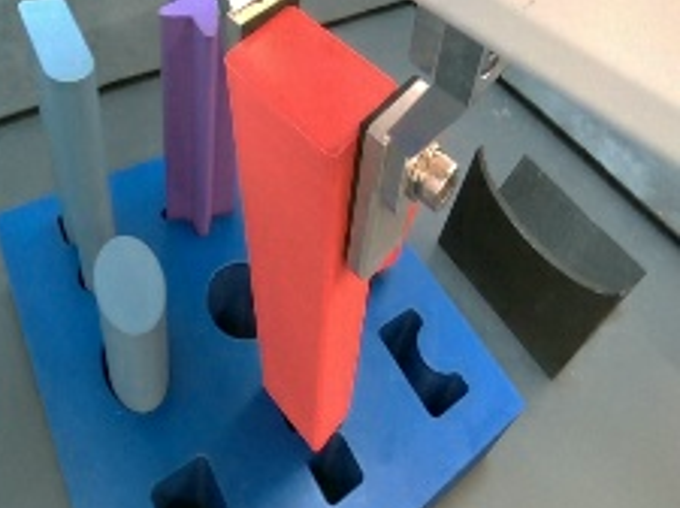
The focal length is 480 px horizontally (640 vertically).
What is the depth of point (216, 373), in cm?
25.0
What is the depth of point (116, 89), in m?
0.435
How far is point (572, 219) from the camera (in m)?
0.398
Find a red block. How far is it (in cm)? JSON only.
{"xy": [300, 95], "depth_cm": 11.7}
